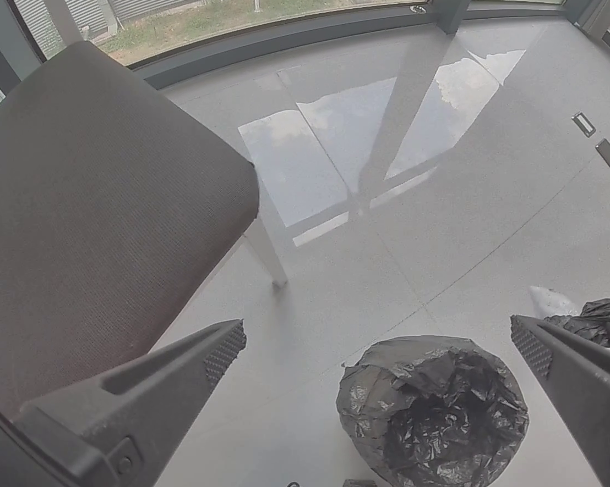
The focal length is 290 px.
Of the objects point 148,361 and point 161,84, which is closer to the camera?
point 148,361

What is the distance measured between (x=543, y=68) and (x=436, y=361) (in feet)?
4.699

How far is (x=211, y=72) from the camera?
30.93 inches

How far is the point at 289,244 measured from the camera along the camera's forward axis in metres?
0.650

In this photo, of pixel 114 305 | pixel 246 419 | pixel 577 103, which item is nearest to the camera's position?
pixel 114 305

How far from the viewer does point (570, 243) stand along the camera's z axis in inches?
24.91

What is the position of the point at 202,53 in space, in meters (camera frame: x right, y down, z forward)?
(-0.334, -0.542, 0.728)

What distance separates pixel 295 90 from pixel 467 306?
753 millimetres

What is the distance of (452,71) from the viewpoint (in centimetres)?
81.8

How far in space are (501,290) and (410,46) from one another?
910 millimetres

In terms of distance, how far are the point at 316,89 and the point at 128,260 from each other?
0.764 m

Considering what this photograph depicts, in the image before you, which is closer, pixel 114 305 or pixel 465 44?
pixel 114 305

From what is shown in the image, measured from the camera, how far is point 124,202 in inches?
7.91

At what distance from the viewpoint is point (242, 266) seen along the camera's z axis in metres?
0.638

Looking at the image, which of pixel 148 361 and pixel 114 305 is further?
pixel 114 305

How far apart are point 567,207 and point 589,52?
1499 millimetres

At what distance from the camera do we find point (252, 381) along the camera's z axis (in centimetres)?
57.4

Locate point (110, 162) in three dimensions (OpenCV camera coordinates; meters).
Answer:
(-0.161, -0.058, 0.210)

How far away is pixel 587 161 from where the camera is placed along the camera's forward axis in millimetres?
718

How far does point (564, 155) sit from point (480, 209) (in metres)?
0.503

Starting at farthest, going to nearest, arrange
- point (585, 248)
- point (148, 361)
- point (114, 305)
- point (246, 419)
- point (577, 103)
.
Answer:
point (577, 103) > point (585, 248) > point (246, 419) > point (114, 305) > point (148, 361)

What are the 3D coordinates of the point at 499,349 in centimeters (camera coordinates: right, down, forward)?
(44.0, 27.5, 57.0)

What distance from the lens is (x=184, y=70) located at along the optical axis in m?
0.735
